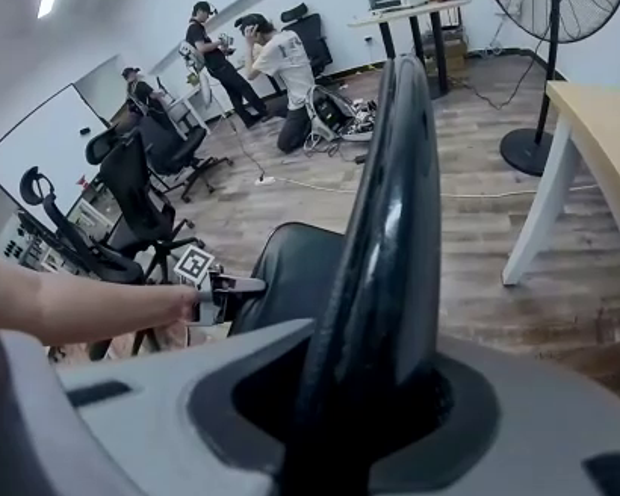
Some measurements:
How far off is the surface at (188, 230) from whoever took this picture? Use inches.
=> roughly 81.6 inches
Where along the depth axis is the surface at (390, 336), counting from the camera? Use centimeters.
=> roughly 6.8 centimeters
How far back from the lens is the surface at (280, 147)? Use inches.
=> roughly 77.9 inches
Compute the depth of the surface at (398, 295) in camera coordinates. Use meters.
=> roughly 0.066 meters
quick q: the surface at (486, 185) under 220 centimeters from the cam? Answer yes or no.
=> yes
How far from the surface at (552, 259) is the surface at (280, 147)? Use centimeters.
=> roughly 211.5 centimeters
